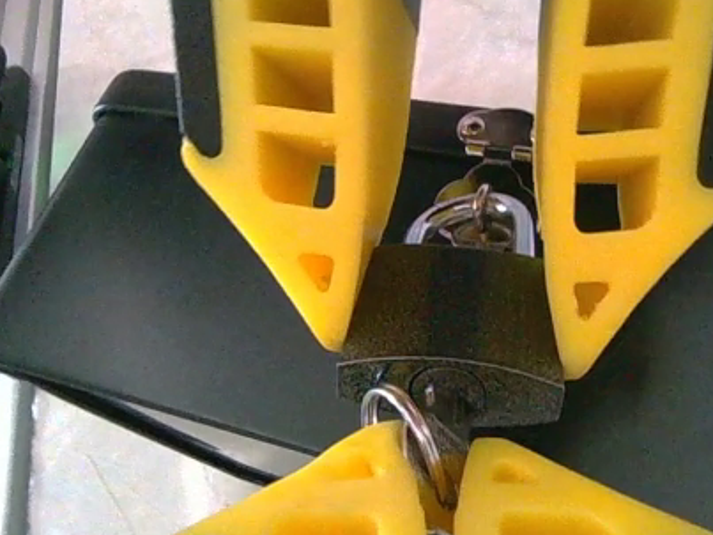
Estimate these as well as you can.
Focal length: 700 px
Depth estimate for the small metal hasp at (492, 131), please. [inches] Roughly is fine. I'd estimate 6in.
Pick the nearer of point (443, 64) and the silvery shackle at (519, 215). The silvery shackle at (519, 215) is closest.
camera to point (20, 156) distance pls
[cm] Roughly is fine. I'd estimate 47cm.
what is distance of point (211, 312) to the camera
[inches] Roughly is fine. 6in.
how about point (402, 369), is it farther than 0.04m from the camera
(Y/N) Y
